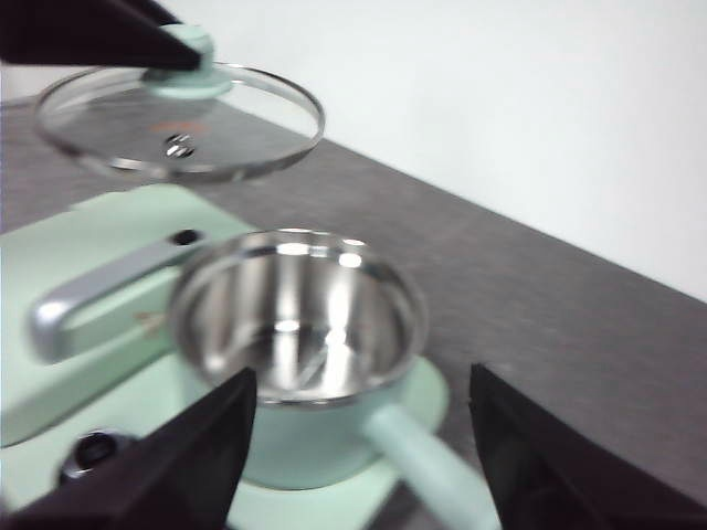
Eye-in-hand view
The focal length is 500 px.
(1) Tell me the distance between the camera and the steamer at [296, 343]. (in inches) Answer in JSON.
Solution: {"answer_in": 14.7}
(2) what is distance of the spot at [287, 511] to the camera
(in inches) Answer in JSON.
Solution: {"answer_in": 11.5}
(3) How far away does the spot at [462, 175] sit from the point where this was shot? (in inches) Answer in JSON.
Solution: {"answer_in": 29.5}
